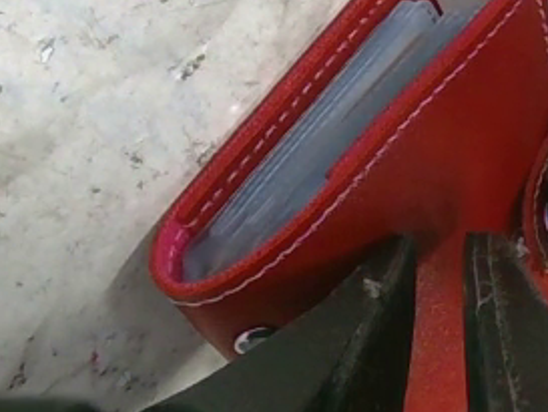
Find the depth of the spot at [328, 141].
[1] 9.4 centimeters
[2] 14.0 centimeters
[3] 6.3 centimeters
2

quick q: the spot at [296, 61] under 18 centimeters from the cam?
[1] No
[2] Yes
2

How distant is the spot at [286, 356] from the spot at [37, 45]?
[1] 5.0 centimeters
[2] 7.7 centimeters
1

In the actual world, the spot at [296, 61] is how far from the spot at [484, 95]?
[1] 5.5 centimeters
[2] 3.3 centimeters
2

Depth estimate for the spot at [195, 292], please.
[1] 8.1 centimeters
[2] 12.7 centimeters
2

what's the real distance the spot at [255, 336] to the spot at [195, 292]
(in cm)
1.4 centimeters

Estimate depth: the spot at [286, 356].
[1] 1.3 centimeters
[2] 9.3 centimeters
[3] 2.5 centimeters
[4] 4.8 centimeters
2

